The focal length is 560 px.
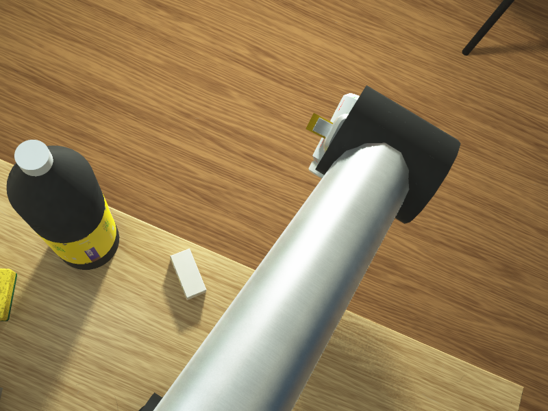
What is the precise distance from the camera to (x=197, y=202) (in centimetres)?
175.4

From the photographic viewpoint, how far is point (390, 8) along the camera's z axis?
2.10 meters

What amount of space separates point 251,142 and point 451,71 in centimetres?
80.8

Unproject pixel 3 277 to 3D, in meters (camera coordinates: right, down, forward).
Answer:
(-0.358, 0.095, 0.740)

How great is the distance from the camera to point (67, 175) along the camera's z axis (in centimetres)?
55.0

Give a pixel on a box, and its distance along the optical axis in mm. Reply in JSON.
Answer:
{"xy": [188, 274], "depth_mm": 786}

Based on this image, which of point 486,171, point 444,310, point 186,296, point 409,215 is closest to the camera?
point 409,215

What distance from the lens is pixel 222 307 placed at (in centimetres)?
80.0

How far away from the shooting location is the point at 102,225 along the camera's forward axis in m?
0.67

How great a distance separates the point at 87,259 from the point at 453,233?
1.40m

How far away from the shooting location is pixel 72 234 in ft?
2.03

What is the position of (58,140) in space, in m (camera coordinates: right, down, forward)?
(-0.675, -0.205, 1.749)

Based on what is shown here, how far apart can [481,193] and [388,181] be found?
158.3 centimetres

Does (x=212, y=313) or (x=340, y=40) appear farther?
(x=340, y=40)

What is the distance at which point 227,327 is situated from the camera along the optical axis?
0.35 meters

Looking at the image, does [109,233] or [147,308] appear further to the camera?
[147,308]

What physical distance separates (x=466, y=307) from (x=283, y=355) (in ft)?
5.20

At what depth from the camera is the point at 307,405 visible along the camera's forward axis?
0.78m

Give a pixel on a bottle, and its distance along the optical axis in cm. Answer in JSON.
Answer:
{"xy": [63, 203], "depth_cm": 55.8}
